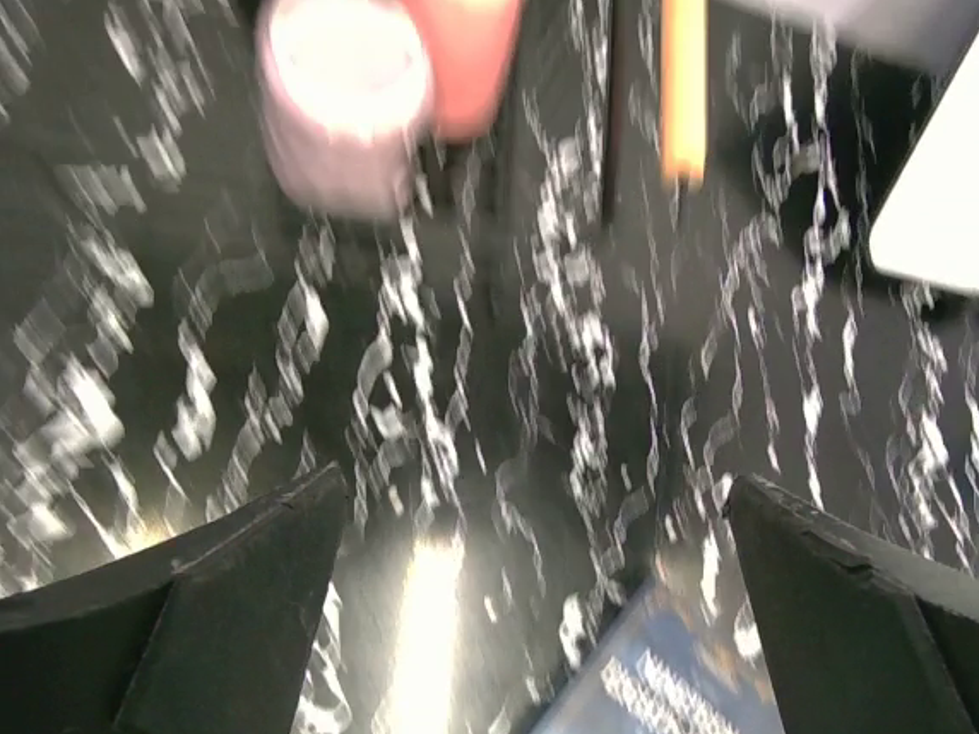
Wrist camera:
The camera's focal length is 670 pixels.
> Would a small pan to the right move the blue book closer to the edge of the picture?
no
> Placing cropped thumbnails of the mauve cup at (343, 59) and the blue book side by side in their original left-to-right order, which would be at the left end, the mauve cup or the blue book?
the mauve cup
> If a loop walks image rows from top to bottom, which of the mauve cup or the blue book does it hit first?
the mauve cup
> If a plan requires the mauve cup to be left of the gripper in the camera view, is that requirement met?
yes
